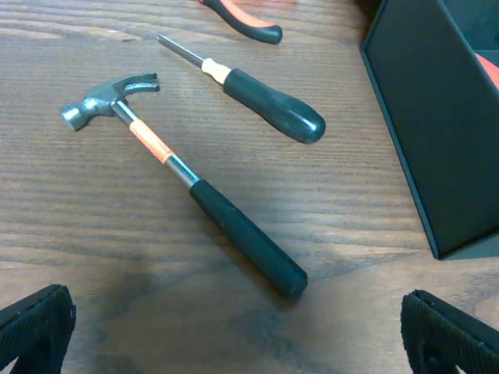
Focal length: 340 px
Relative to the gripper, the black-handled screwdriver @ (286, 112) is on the right.
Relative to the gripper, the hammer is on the left.
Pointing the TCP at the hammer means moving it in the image up.
